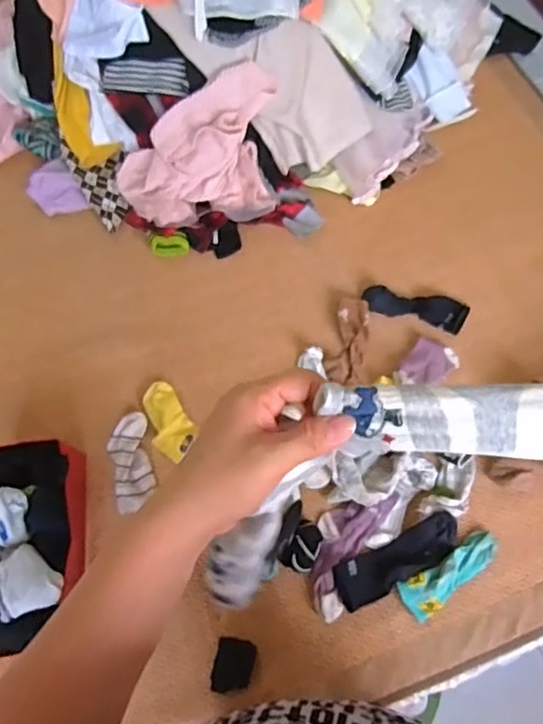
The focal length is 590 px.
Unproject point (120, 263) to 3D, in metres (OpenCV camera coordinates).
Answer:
(-0.277, -0.184, 1.105)

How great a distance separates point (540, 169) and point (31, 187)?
38.52 inches

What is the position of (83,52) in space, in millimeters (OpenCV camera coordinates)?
(-338, -563, 1073)

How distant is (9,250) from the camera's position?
3.744 ft

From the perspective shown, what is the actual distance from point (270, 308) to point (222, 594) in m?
0.683

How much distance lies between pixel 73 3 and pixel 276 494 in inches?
40.95

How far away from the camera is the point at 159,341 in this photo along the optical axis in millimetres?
1055

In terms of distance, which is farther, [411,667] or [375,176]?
[375,176]

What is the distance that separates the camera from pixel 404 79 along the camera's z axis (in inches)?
44.56

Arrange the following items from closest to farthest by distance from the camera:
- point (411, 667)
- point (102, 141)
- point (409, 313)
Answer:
point (411, 667) → point (409, 313) → point (102, 141)

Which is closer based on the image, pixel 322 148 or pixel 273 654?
pixel 273 654

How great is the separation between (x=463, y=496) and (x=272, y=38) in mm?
830

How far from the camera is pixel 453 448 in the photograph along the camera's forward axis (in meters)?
0.349

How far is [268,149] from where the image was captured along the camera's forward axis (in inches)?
41.81

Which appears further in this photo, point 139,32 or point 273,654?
point 139,32

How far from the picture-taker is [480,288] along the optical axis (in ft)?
3.328

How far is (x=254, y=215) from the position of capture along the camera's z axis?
109.0 cm

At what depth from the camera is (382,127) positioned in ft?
3.629

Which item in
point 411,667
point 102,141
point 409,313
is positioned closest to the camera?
point 411,667

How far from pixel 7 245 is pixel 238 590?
94.3cm

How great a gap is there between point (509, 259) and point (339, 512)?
0.543 metres

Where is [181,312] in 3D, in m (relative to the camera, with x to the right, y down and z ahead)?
(-0.160, -0.091, 1.069)

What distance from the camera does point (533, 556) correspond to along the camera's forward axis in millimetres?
830
